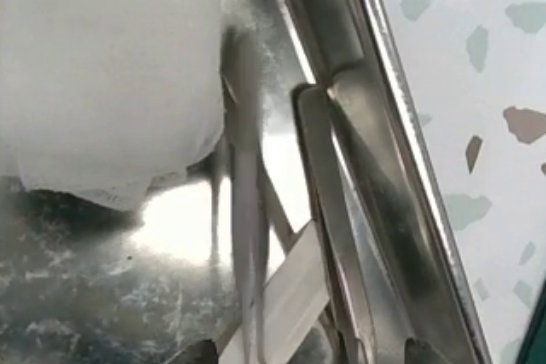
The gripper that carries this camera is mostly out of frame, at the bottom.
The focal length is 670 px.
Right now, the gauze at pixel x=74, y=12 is 9 centimeters from the gripper tips.
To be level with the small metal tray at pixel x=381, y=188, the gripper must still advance 6 centimeters.
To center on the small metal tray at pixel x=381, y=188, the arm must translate right.
